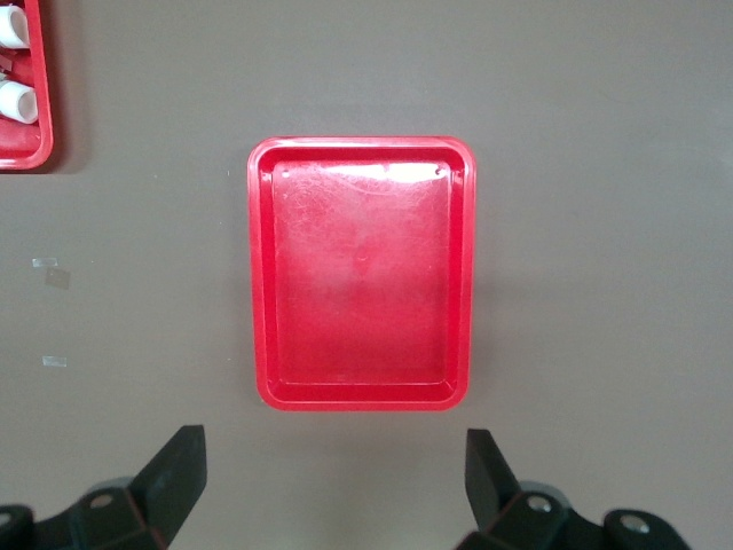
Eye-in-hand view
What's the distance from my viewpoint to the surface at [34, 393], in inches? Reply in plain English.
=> The camera sees the surface at [34, 393] at a depth of 23.1 in.
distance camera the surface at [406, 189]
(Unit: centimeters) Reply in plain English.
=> From the lens, the surface at [406, 189] is about 54.2 cm away.
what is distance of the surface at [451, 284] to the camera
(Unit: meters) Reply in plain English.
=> In camera coordinates, the surface at [451, 284] has a depth of 0.554 m.
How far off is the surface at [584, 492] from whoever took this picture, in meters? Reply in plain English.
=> The camera is separated from the surface at [584, 492] by 0.606 m.
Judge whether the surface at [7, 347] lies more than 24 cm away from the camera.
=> Yes
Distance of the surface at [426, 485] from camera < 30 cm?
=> No
